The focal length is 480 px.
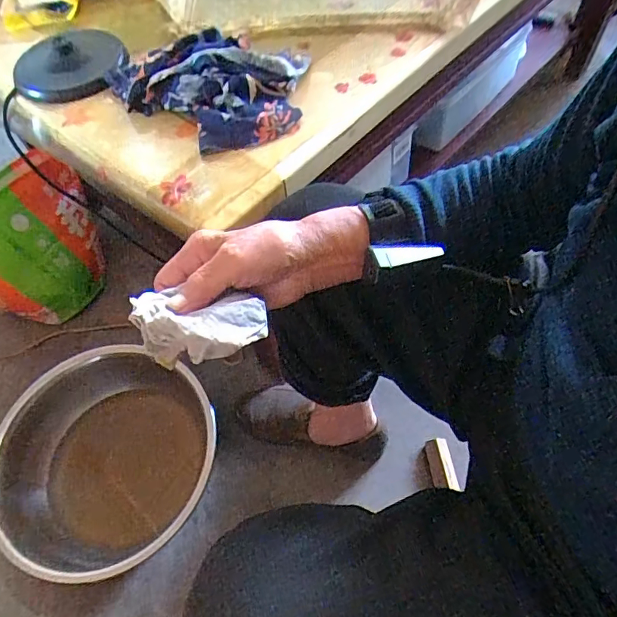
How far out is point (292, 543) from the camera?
16.94 inches

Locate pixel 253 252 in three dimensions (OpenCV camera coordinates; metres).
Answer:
(-0.044, -0.045, 0.381)

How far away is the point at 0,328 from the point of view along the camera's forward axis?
1.098 metres

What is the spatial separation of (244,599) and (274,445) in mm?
466

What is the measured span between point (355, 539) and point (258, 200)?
13.97 inches

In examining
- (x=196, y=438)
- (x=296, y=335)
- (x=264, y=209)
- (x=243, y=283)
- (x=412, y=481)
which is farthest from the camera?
(x=196, y=438)

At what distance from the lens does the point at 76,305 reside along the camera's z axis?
103.3 cm

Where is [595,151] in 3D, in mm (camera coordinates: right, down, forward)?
(256, -140, 424)

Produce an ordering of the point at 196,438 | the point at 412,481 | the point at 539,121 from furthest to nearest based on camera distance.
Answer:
the point at 539,121, the point at 196,438, the point at 412,481

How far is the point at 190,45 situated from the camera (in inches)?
22.91

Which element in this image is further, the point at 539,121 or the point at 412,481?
the point at 539,121

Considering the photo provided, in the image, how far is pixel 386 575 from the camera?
0.419 metres

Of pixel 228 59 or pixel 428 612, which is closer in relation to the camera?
pixel 428 612

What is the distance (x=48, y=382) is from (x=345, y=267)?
0.667 metres

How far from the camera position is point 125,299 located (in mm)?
1024

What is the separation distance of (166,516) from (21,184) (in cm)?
70.6

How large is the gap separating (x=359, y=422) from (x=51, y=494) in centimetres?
53.7

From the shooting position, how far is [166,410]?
96.2 centimetres

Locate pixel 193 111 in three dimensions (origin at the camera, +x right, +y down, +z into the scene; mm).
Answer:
(-141, -240, 580)

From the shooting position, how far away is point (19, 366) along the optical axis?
1022mm

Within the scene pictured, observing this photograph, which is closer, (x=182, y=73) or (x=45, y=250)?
(x=182, y=73)

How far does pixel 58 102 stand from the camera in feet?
2.094

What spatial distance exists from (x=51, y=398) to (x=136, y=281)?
318 mm
